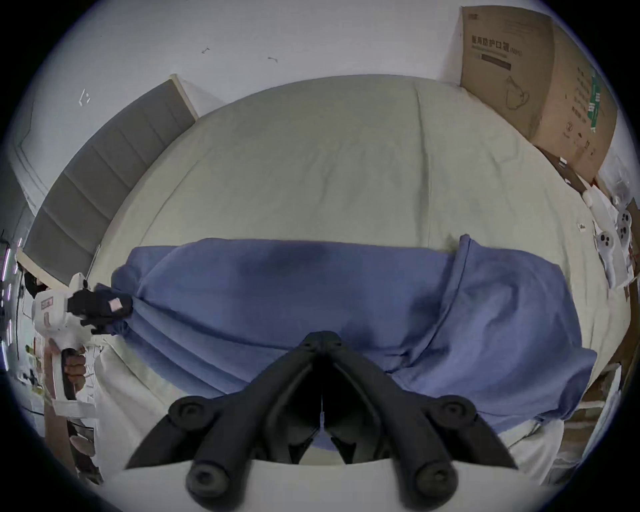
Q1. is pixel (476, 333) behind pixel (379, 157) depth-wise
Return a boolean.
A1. False

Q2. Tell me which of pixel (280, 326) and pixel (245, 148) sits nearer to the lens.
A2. Pixel (280, 326).

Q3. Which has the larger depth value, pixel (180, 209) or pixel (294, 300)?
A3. Pixel (180, 209).

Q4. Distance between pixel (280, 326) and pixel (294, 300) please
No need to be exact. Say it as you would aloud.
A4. Twenty-six millimetres.

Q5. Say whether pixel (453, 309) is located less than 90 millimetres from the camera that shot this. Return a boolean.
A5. False

